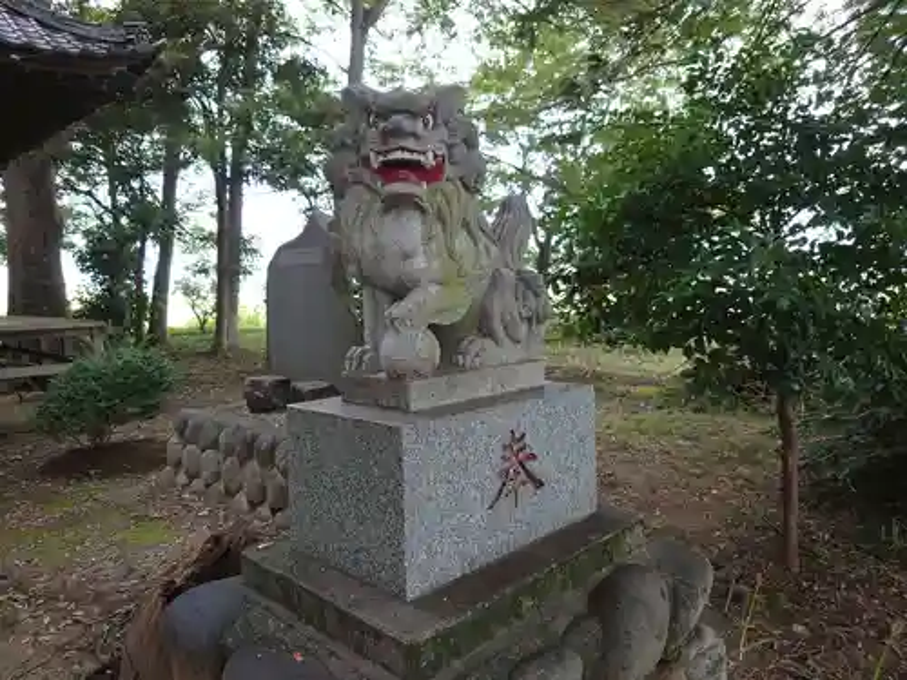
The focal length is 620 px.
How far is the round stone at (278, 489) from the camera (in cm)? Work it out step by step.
Endpoints: (274, 469), (274, 513)
Real size ≈ 26.2 cm
Apparent size = 513 − 469 = 44 px
Distance from the camera = focal length × real size / apparent size = 620 × 26.2 / 44 = 369.2 cm
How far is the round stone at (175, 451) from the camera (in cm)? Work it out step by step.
Endpoints: (175, 436), (172, 467)
Real size ≈ 22.5 cm
Apparent size = √((175 − 172)² + (467 − 436)²) = 31 px
Distance from the camera = focal length × real size / apparent size = 620 × 22.5 / 31 = 450.0 cm
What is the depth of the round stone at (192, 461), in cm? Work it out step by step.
Endpoints: (193, 444), (189, 478)
Real size ≈ 23.9 cm
Apparent size = √((193 − 189)² + (478 − 444)²) = 34 px
Distance from the camera = focal length × real size / apparent size = 620 × 23.9 / 34 = 435.8 cm
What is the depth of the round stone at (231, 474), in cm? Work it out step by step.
Endpoints: (231, 456), (231, 496)
Real size ≈ 26.0 cm
Apparent size = 496 − 456 = 40 px
Distance from the camera = focal length × real size / apparent size = 620 × 26.0 / 40 = 403.0 cm
